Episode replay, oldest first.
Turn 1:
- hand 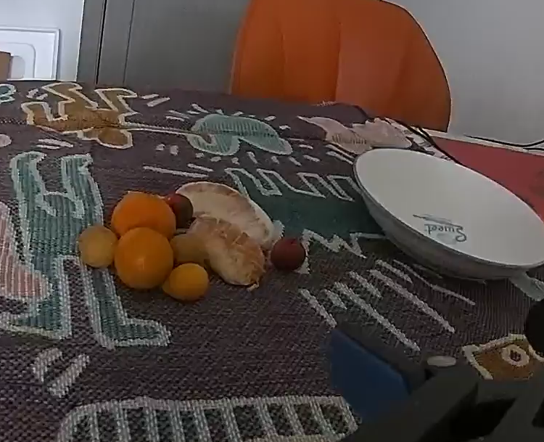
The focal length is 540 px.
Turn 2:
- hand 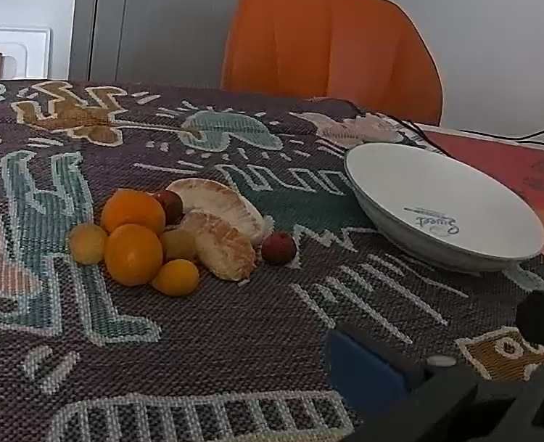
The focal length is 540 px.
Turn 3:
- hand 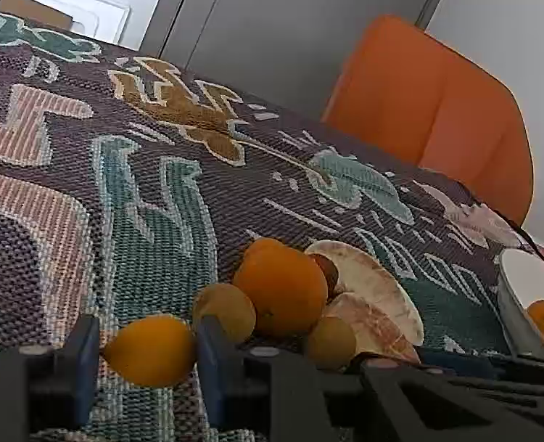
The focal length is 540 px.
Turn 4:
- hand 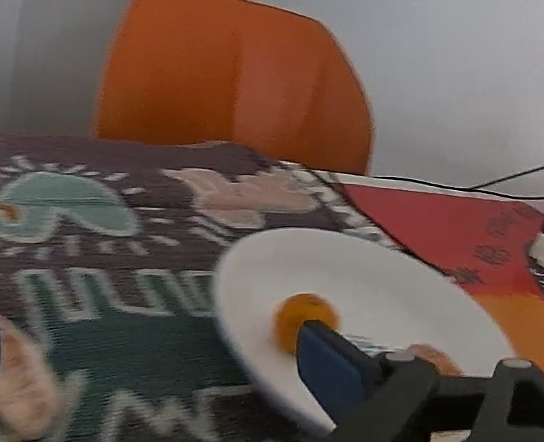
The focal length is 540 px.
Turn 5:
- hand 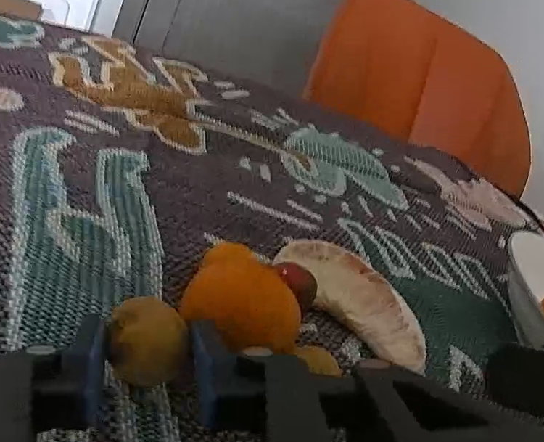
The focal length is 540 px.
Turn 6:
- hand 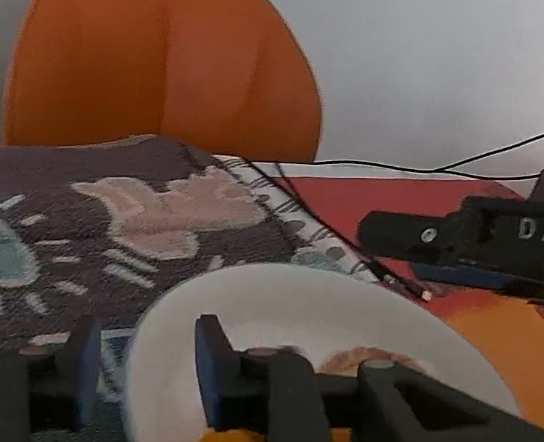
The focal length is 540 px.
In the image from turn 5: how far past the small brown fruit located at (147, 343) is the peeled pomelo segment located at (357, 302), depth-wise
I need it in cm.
Approx. 11.7 centimeters.
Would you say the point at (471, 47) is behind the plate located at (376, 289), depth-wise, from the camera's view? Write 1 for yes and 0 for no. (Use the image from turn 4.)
1
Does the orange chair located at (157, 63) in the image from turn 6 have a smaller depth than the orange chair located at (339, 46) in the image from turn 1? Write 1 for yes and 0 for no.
1
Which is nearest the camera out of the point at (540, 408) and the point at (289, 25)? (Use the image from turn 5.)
The point at (540, 408).
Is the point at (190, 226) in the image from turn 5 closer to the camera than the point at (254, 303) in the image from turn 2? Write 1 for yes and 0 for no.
1
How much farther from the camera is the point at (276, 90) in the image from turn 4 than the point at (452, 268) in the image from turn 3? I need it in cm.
44.1 centimeters.
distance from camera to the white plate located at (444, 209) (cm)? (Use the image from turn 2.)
Approx. 52.9 centimeters.
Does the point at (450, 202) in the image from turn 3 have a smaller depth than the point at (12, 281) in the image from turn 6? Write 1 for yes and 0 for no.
0
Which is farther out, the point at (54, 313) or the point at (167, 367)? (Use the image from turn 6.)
The point at (54, 313).
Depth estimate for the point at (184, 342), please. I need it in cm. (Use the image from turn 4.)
Approx. 29.9 centimeters.
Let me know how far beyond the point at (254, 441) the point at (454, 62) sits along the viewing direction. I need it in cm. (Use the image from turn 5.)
Approx. 70.3 centimeters.
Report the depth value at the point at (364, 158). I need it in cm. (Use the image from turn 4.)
Approx. 90.6 centimeters.
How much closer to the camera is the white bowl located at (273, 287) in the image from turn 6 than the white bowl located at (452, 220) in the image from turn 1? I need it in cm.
22.4 centimeters.
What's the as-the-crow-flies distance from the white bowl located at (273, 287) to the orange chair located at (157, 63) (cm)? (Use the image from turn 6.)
Approx. 52.3 centimeters.
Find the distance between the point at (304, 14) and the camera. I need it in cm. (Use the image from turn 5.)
Approx. 169.4 centimeters.
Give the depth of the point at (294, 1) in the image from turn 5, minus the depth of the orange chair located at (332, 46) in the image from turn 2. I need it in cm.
63.8 centimeters.
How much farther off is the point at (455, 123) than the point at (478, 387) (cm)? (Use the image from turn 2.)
Approx. 126.6 centimeters.
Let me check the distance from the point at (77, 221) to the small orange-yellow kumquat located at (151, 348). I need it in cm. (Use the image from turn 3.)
Approx. 12.4 centimeters.
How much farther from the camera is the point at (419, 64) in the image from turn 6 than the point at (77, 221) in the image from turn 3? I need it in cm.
72.3 centimeters.
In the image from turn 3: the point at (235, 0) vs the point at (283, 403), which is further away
The point at (235, 0).
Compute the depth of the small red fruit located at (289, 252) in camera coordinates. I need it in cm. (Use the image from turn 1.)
Approx. 38.3 centimeters.
